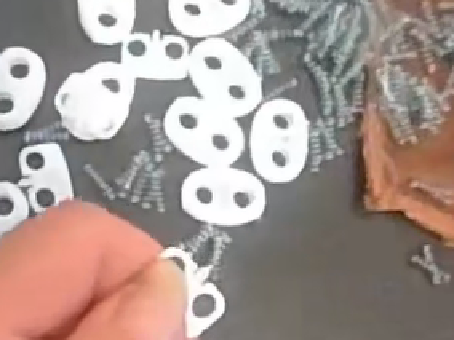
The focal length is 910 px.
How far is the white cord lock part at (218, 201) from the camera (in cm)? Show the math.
Endpoints: (180, 197), (266, 197)
Actual span ≈ 2.3 cm
Apparent span = 266 - 180 = 86 px
Distance from the camera = focal length × actual span / apparent span = 910 × 2.3 / 86 = 24.3 cm
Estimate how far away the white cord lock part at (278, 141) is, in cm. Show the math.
Endpoints: (278, 98), (278, 183)
Actual span ≈ 2.3 cm
Apparent span = 183 - 98 = 85 px
Distance from the camera = focal length × actual span / apparent span = 910 × 2.3 / 85 = 24.6 cm
